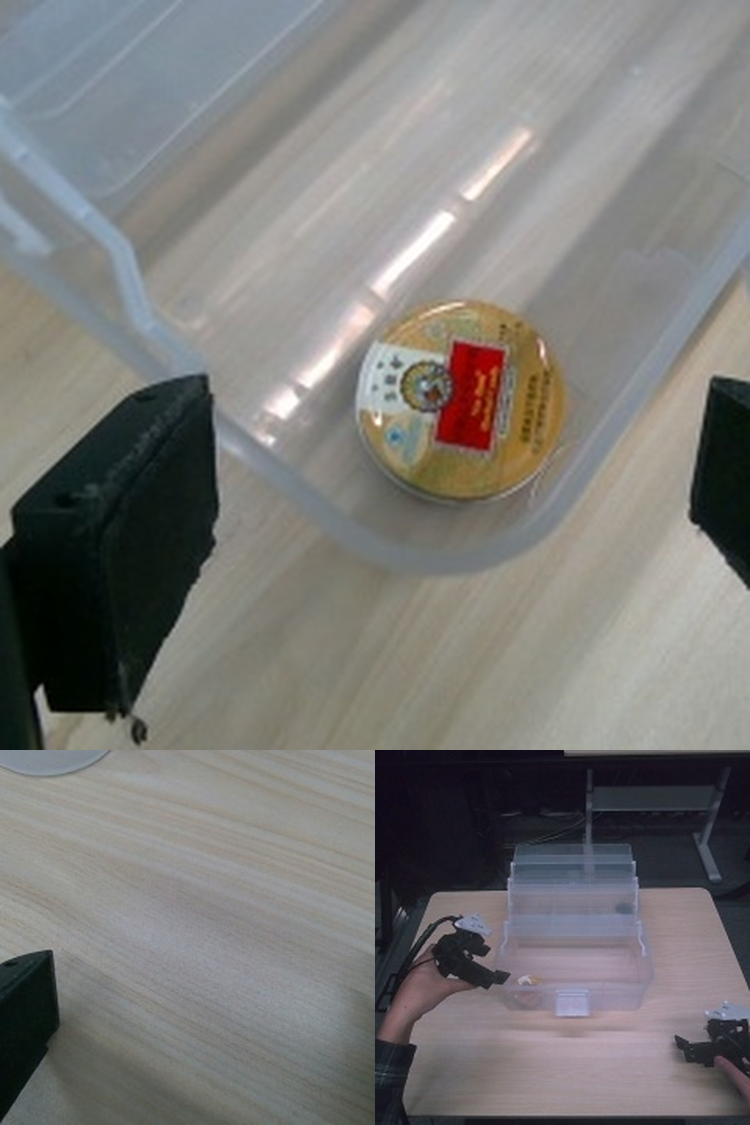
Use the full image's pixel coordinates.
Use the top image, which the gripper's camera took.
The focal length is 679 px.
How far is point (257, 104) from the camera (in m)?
0.301
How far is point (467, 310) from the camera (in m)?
0.238
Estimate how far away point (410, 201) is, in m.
0.283
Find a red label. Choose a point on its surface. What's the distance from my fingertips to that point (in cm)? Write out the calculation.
Where the fingertips would meet: at (458, 414), depth ≈ 11.2 cm
Red label: at (460, 401), depth ≈ 22.7 cm
Forward = object depth − fingertip depth = 22.7 − 11.2 = 11.5 cm
Right of the fingertips ≈ 1.2 cm
Down from the fingertips ≈ 0.3 cm
Distance = √(forward² + right² + down²) = √(11.5² + 1.2² + 0.3²) = 11.6 cm
